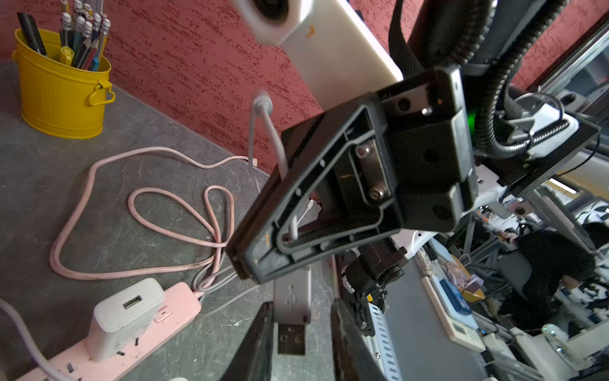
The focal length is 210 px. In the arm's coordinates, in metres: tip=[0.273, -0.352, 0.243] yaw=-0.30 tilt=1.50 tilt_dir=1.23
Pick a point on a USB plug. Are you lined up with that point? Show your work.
USB plug: at (291, 295)
Going straight down, the gripper lands at: (302, 310)
Gap right in the image ≈ -0.009 m
Gap up in the image ≈ 0.001 m
Image right, in the arm's axes = (cos(yaw), sin(yaw)) = (cos(-0.30), sin(-0.30)) = (0.955, -0.296)
Image up, in the arm's axes = (-sin(yaw), cos(yaw)) = (0.296, 0.955)
Move = gap right × image right + gap up × image up = -0.009 × (0.955, -0.296) + 0.001 × (0.296, 0.955) = (-0.008, 0.004) m
Goal = tip + move = (0.273, -0.352) + (-0.008, 0.004) = (0.265, -0.348) m
Distance to move = √((-0.008)² + 0.004²) = 0.009 m
Lined up (within 0.02 m)? 0.009 < 0.02, so yes
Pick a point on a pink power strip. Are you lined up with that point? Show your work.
Pink power strip: at (179, 298)
Going straight down, the gripper lands at: (302, 310)
Gap right in the image ≈ -0.049 m
Gap up in the image ≈ 0.100 m
Image right, in the arm's axes = (cos(yaw), sin(yaw)) = (cos(-0.30), sin(-0.30)) = (0.955, -0.296)
Image up, in the arm's axes = (-sin(yaw), cos(yaw)) = (0.296, 0.955)
Move = gap right × image right + gap up × image up = -0.049 × (0.955, -0.296) + 0.100 × (0.296, 0.955) = (-0.017, 0.110) m
Goal = tip + move = (0.273, -0.352) + (-0.017, 0.110) = (0.256, -0.242) m
Distance to move = √((-0.017)² + 0.110²) = 0.111 m
Lined up (within 0.02 m)? 0.111 ≥ 0.02, so no
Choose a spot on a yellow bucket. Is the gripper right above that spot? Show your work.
Yellow bucket: at (62, 95)
Going straight down, the gripper lands at: (302, 310)
Gap right in the image ≈ -0.316 m
Gap up in the image ≈ 0.274 m
Image right, in the arm's axes = (cos(yaw), sin(yaw)) = (cos(-0.30), sin(-0.30)) = (0.955, -0.296)
Image up, in the arm's axes = (-sin(yaw), cos(yaw)) = (0.296, 0.955)
Move = gap right × image right + gap up × image up = -0.316 × (0.955, -0.296) + 0.274 × (0.296, 0.955) = (-0.221, 0.355) m
Goal = tip + move = (0.273, -0.352) + (-0.221, 0.355) = (0.052, 0.003) m
Distance to move = √((-0.221)² + 0.355²) = 0.418 m
Lined up (within 0.02 m)? 0.418 ≥ 0.02, so no
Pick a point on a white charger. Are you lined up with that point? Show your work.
White charger: at (125, 313)
Going straight down, the gripper lands at: (302, 310)
Gap right in the image ≈ -0.082 m
Gap up in the image ≈ 0.045 m
Image right, in the arm's axes = (cos(yaw), sin(yaw)) = (cos(-0.30), sin(-0.30)) = (0.955, -0.296)
Image up, in the arm's axes = (-sin(yaw), cos(yaw)) = (0.296, 0.955)
Move = gap right × image right + gap up × image up = -0.082 × (0.955, -0.296) + 0.045 × (0.296, 0.955) = (-0.065, 0.067) m
Goal = tip + move = (0.273, -0.352) + (-0.065, 0.067) = (0.208, -0.285) m
Distance to move = √((-0.065)² + 0.067²) = 0.093 m
Lined up (within 0.02 m)? 0.093 ≥ 0.02, so no
